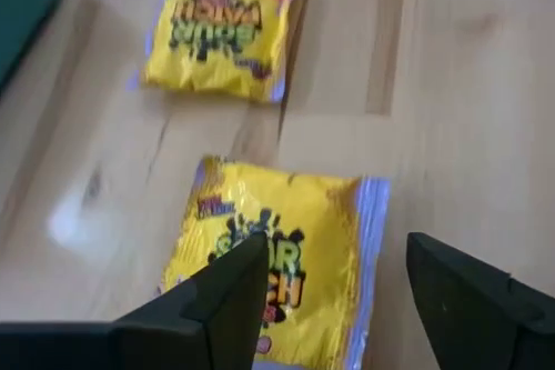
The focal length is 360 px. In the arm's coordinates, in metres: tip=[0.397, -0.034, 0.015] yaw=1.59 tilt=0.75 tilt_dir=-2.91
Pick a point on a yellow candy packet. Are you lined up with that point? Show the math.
Yellow candy packet: at (319, 213)
Where the gripper would land if it went straight down: (342, 252)
Offset right in the picture ≈ -0.007 m
Offset up in the picture ≈ 0.012 m
Picture right, in the arm's axes = (cos(yaw), sin(yaw)) = (cos(1.59), sin(1.59)) = (-0.019, 1.000)
Picture up, in the arm's axes = (-sin(yaw), cos(yaw)) = (-1.000, -0.019)
Move = offset right × picture right + offset up × picture up = -0.007 × (-0.019, 1.000) + 0.012 × (-1.000, -0.019) = (-0.012, -0.007) m
Target = tip + move = (0.397, -0.034) + (-0.012, -0.007) = (0.385, -0.041) m
Length of the move = √((-0.012)² + (-0.007)²) = 0.014 m
Lined up (within 0.02 m)? 0.014 < 0.02, so yes
